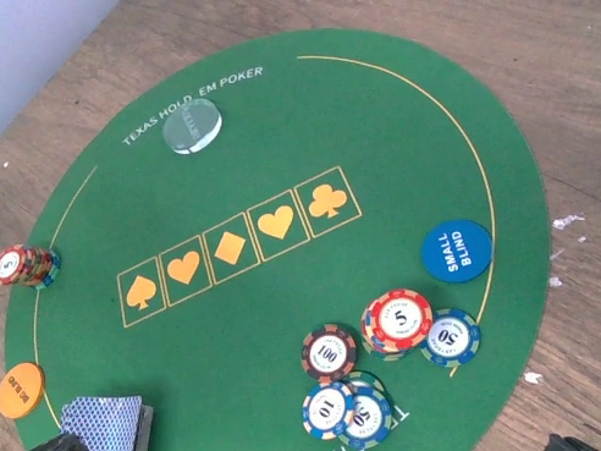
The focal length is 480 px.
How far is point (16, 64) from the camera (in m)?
0.626
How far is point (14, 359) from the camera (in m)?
0.442
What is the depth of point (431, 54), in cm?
41.8
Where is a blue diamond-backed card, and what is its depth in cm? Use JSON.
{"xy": [104, 422], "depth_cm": 34.8}
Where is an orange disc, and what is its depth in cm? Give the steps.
Position in the image: (20, 394)
Edge pixels: (0, 410), (41, 370)
Apparent size = √((41 - 0)² + (410 - 370)²) = 57 px
Actual size ≈ 5.1 cm
Distance = focal length · actual size / apparent size = 480 · 5.1 / 57 = 42.9 cm
